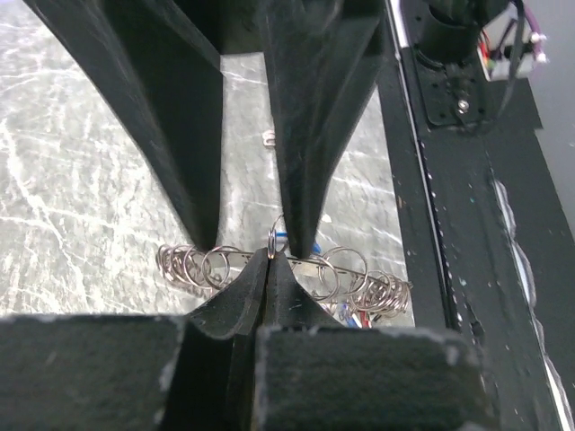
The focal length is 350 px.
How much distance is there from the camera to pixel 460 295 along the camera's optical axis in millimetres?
324

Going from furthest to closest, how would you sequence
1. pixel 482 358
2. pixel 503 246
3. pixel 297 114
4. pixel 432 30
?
pixel 432 30
pixel 503 246
pixel 482 358
pixel 297 114

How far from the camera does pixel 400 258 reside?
0.344 metres

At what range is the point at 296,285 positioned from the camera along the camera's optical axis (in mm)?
104

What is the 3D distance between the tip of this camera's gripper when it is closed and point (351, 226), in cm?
22.5

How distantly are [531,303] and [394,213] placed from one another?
0.143 metres

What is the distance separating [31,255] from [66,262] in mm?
50

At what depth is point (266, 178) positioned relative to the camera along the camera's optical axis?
39.5 cm

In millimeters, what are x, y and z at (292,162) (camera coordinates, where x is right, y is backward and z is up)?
(2, -94, 15)

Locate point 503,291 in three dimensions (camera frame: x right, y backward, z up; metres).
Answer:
(0.198, -0.318, -0.067)

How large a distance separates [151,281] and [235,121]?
20.9cm

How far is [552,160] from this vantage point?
0.349m

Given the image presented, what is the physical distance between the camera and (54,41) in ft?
1.724

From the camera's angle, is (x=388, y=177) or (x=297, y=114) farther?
(x=388, y=177)

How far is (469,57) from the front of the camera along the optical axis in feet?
1.268

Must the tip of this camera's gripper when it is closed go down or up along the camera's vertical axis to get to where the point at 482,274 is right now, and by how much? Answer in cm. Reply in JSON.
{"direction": "down", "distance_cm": 3.5}

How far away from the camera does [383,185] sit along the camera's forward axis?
0.372 metres

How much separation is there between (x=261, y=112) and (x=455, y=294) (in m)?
0.291

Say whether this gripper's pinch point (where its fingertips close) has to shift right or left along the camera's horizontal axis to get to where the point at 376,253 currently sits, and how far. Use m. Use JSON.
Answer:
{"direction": "right", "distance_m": 0.096}

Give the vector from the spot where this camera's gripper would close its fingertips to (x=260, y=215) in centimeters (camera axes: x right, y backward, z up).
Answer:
(-2.1, -23.2, 2.0)

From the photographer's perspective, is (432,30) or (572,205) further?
(432,30)

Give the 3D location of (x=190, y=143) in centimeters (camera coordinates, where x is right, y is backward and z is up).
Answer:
(-3.0, -11.1, 2.4)

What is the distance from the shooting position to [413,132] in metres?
0.393

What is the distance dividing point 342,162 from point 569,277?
9.28 inches

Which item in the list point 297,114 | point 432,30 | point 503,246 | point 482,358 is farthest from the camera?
point 432,30

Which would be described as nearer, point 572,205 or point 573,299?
point 573,299

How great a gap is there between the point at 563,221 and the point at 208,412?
15.35 inches
